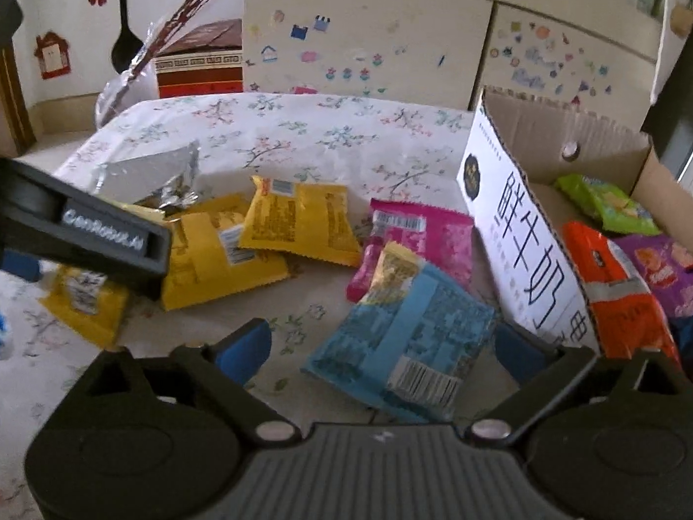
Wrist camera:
nearer of the box @ (525, 142) and the blue snack packet @ (405, 351):
The blue snack packet
width (the blue snack packet @ (405, 351)):
5.9 centimetres
distance from camera to the green snack packet @ (599, 200):
24.5 centimetres
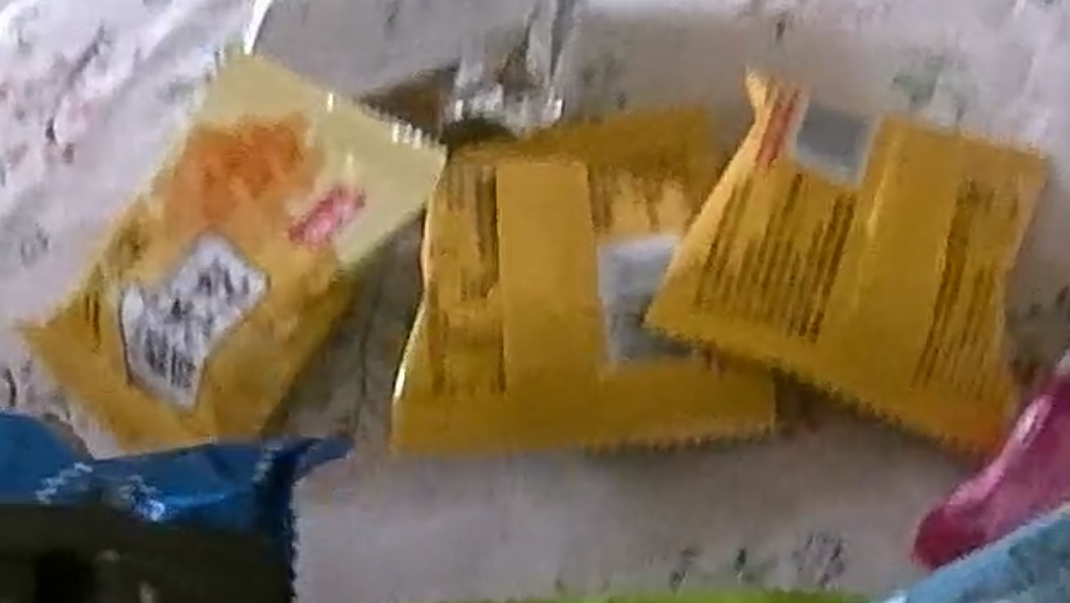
width (the orange packet @ (847, 253)):
5.8 centimetres
distance from camera to the orange packet @ (847, 253):
22.7 centimetres
